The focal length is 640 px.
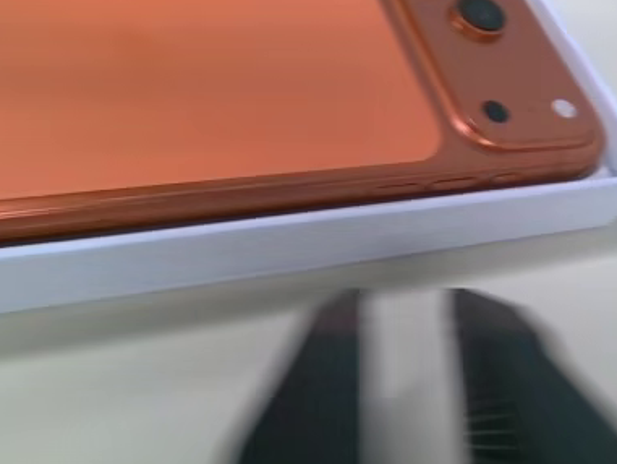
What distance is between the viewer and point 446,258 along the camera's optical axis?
136 mm

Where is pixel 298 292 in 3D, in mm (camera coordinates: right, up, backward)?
(-2, -12, -122)

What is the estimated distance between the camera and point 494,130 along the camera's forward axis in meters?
0.143

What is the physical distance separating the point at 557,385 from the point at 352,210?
0.167 ft

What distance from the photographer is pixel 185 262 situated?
113mm

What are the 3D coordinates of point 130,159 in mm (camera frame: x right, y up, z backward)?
(-28, 11, -104)

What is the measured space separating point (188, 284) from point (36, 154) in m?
0.037

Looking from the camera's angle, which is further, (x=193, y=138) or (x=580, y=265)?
(x=580, y=265)

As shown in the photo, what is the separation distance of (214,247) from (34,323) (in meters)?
0.036

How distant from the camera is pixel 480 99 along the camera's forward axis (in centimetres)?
14.3

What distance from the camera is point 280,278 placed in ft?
0.404

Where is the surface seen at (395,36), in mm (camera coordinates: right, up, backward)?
(21, 46, -151)

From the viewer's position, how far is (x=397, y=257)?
0.426 feet

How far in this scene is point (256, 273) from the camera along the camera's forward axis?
0.123 m

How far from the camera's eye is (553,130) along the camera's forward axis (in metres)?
0.147

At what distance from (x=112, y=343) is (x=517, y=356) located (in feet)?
0.246

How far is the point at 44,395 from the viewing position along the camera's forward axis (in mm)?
112

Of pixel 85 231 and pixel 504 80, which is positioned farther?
pixel 504 80

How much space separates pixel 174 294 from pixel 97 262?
2.4 centimetres

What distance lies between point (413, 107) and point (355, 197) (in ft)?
0.090

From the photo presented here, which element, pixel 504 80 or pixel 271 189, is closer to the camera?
pixel 271 189
